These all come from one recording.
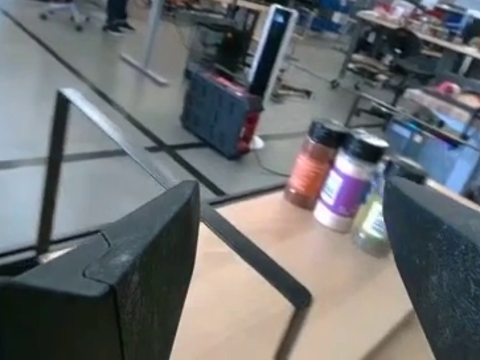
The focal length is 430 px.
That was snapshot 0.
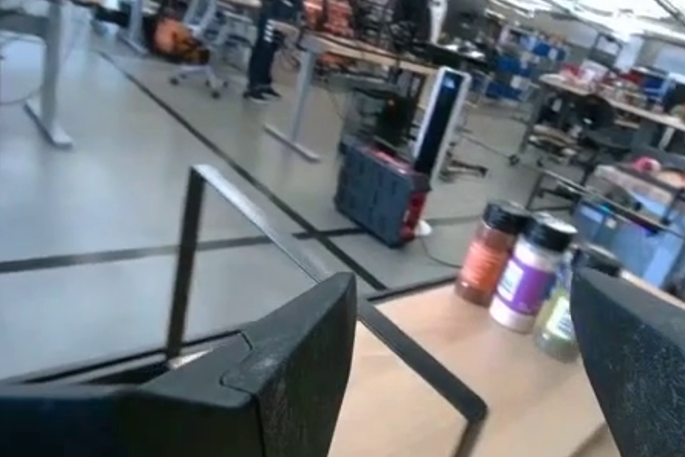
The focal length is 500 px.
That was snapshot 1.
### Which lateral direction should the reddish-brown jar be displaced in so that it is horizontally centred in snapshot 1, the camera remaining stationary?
left

